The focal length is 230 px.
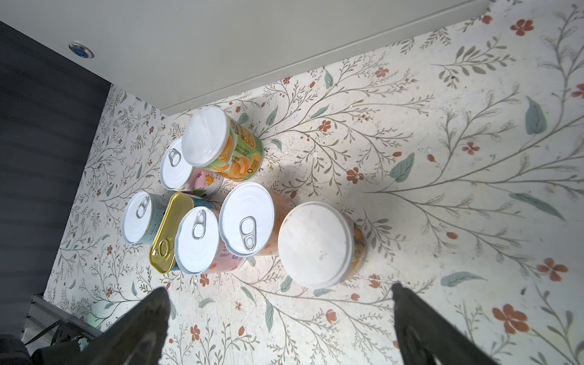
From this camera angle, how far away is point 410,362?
88mm

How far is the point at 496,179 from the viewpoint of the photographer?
20.9cm

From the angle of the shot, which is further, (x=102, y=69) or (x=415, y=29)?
(x=102, y=69)

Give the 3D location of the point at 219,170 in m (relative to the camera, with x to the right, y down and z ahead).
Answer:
(-0.094, -0.015, 0.292)

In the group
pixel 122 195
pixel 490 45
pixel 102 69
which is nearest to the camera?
pixel 490 45

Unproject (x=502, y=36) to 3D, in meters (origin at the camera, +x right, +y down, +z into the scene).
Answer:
(0.211, -0.138, 0.231)

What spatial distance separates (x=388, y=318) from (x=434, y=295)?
0.05 metres

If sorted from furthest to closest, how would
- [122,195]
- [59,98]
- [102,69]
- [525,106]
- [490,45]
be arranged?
[59,98], [122,195], [102,69], [490,45], [525,106]

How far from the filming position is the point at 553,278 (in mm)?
182

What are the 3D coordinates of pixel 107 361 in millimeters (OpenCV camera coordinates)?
(-52, 47, 64)

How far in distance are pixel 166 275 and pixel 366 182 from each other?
1.104 feet

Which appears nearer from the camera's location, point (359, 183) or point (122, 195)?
point (359, 183)

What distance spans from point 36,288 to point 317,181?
782mm

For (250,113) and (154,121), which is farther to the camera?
(154,121)

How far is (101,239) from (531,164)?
0.69 metres

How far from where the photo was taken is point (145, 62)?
327 millimetres

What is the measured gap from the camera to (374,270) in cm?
23.6

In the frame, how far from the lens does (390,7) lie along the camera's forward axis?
9.43 inches

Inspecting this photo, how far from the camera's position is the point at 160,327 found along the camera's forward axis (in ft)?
0.30

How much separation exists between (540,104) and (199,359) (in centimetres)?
45.1

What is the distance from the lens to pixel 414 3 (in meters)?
0.23

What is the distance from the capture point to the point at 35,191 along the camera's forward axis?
55.9cm

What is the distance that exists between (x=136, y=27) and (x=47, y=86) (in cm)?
56.0
